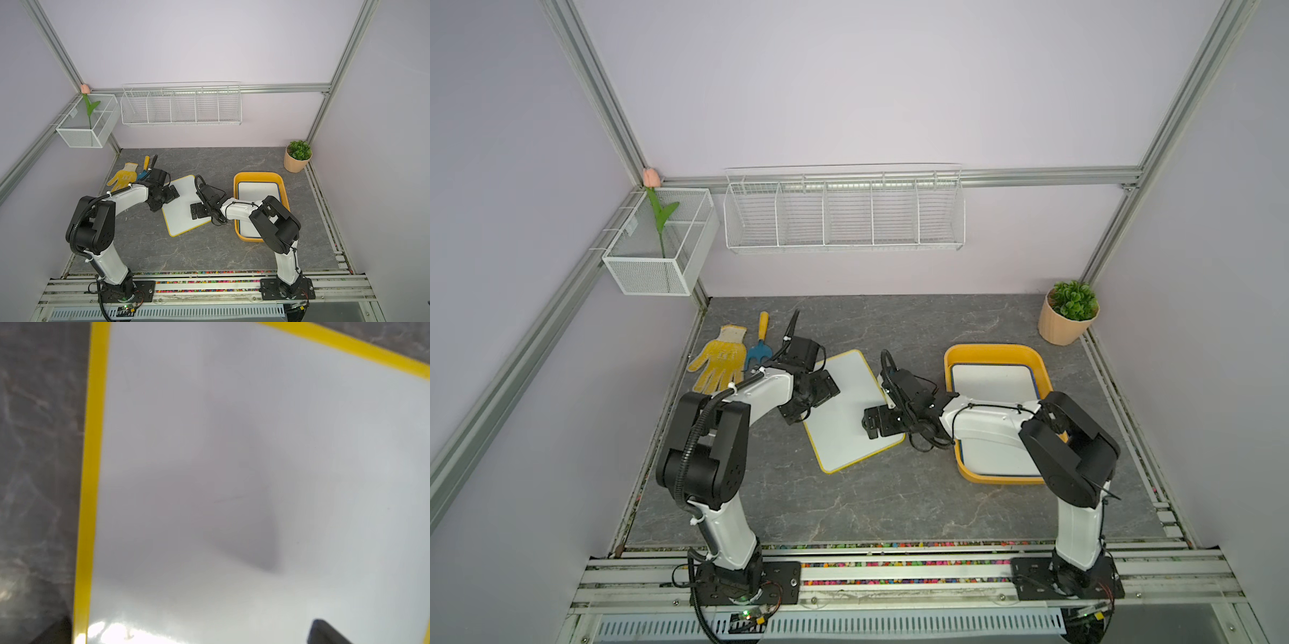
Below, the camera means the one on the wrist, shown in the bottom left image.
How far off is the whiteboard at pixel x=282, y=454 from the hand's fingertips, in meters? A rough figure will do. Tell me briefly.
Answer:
The whiteboard at pixel x=282, y=454 sits 0.08 m from the gripper's fingertips.
